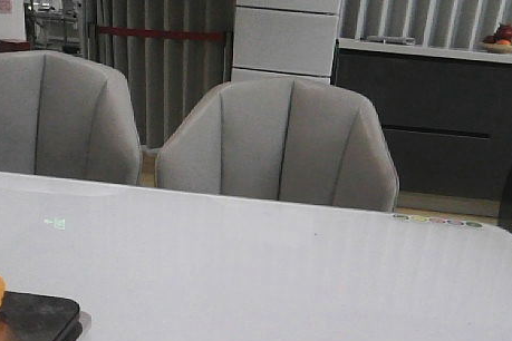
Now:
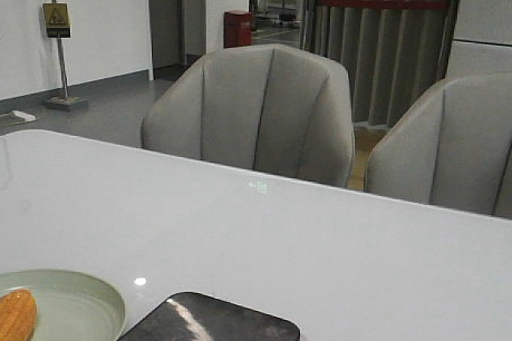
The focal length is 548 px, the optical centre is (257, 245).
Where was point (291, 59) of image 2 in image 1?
[65, 65]
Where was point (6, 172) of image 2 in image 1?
out of view
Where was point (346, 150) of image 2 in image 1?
[132, 154]
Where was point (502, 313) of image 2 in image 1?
[285, 275]
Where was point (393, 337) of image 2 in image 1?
[185, 307]
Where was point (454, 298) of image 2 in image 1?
[242, 267]
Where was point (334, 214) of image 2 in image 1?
[121, 208]
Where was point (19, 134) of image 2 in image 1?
out of view
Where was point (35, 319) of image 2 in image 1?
out of view
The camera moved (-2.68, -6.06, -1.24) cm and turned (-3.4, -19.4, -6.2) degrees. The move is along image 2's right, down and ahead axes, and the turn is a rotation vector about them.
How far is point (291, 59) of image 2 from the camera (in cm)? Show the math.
Match in image 1: (65, 65)
Lens distortion: small
Without the rotation = (65, 65) rotated by (3.4, 19.4, 6.2) degrees = (277, 29)
Shift in y = 29 − 59 = -30 px
Pixels from centre = 29 − 245 = -216 px
Depth = (focal length × move down − pixels from centre × move ahead) ÷ shift = (548 × (-6.06) − (-216) × (-1.24)) ÷ (-30) = (-3320.88 − 267.84) ÷ (-30) = -3588.72 ÷ (-30) = 119.6 cm
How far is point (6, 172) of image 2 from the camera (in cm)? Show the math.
Match in image 1: out of view, so can't triangulate
Depth by eye ≈ 92.2 cm
